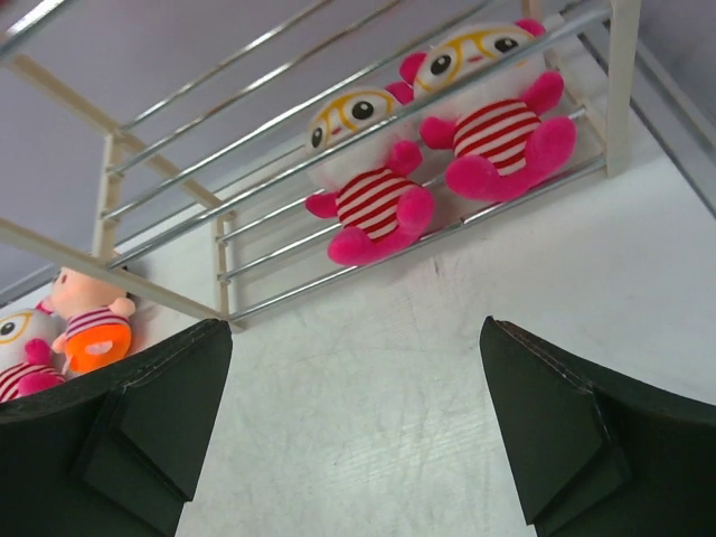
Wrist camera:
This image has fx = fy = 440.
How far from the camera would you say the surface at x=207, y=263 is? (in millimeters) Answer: 605
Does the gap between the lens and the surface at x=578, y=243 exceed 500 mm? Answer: No
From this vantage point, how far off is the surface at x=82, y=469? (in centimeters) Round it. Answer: 7
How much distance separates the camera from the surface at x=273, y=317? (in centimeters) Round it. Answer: 52
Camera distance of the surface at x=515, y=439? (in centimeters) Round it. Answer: 12
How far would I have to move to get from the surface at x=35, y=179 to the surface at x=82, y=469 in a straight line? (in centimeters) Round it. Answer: 69
